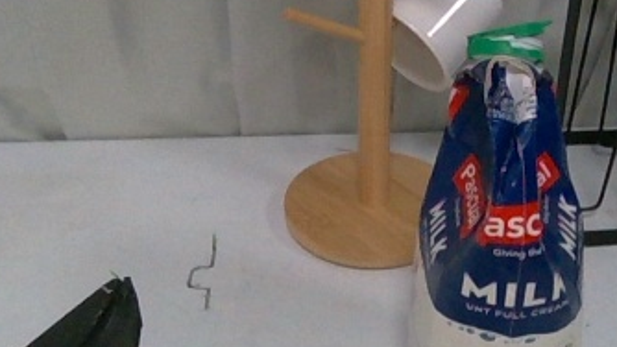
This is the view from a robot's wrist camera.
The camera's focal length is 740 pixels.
With the gripper fixed, is moving the green cap at x=518, y=41 to the right what it would take to align them? No.
Would a 100 millimeters advance along the gripper axis move the fingertips beyond the level of the green cap at x=518, y=41? No.
